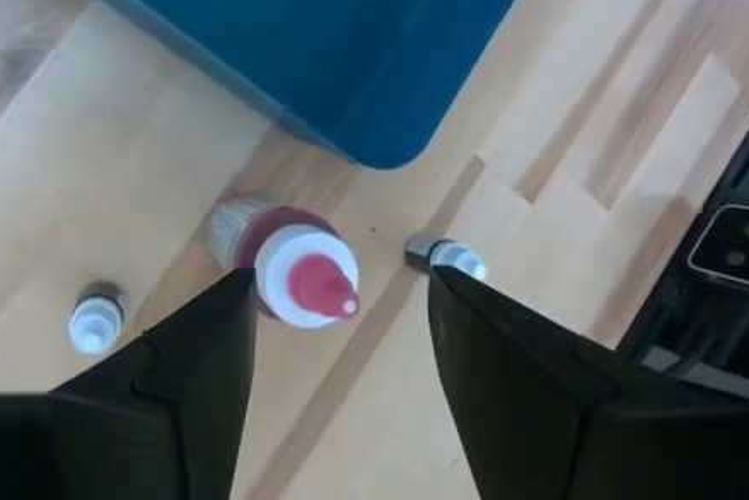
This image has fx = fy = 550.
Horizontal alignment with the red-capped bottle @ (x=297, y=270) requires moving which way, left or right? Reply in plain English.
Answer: Left.
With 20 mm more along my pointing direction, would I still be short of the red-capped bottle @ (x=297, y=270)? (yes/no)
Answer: Yes.
